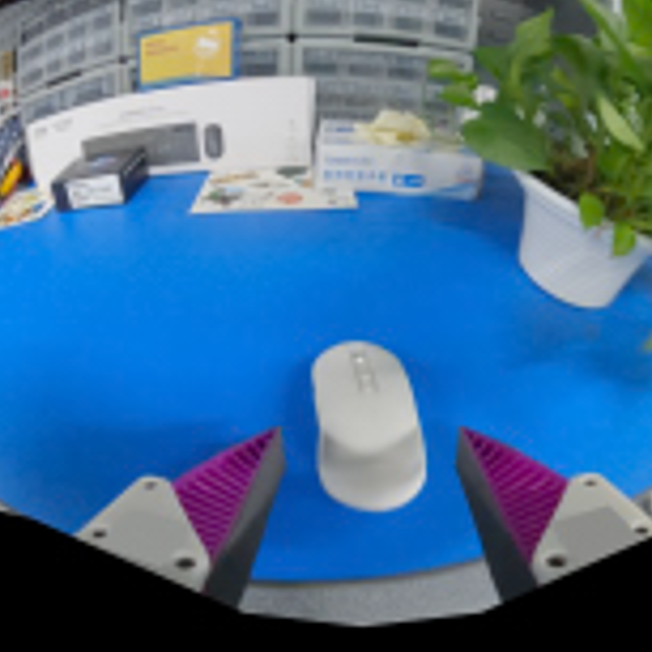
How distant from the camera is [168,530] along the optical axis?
3.22 inches

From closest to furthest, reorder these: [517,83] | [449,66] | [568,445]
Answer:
[568,445] → [517,83] → [449,66]

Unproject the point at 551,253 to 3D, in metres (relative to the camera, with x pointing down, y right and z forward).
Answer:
(-0.064, 0.210, 0.299)

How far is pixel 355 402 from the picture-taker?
0.711 feet

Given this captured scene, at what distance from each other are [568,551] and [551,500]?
0.027 meters

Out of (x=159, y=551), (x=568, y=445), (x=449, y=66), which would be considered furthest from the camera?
(x=449, y=66)

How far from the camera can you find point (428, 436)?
0.232m

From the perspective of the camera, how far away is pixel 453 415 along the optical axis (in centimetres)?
24.3

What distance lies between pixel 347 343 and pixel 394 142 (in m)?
0.294

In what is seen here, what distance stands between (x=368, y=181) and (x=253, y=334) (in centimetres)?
27.3

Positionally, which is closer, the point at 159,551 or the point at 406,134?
the point at 159,551

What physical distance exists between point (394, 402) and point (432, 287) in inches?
6.13

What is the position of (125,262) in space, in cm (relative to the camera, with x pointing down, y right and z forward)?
(-6.3, -21.8, 35.7)

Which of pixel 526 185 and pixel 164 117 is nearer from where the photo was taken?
pixel 526 185

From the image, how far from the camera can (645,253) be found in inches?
8.79

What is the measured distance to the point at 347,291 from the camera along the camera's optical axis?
329mm

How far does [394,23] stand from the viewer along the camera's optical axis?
40.3 centimetres

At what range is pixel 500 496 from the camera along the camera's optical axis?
3.89 inches

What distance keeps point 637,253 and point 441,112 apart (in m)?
0.411

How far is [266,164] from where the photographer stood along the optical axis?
1.662 feet

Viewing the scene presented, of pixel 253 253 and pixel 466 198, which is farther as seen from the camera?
pixel 466 198

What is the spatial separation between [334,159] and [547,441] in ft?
1.275

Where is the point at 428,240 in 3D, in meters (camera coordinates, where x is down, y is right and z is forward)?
(-0.093, 0.112, 0.391)
